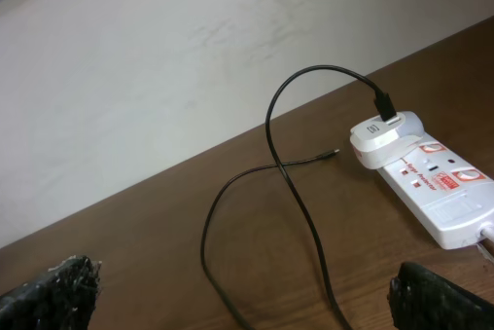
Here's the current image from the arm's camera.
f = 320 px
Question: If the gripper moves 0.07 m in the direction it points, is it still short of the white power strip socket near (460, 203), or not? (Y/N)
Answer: Y

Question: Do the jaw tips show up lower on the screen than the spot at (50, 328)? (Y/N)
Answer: N

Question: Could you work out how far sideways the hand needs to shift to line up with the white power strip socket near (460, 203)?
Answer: right 0.172 m

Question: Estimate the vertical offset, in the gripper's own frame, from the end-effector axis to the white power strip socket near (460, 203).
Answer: down 0.067 m

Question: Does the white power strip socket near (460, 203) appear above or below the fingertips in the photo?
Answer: above

